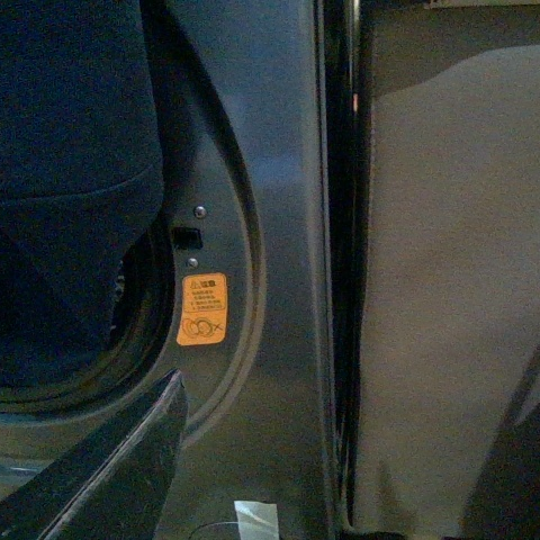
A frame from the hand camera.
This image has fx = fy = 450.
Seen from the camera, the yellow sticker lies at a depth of three hundred nineteen millimetres.
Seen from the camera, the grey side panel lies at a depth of two hundred ninety-six millimetres.
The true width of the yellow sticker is thirty-four millimetres.
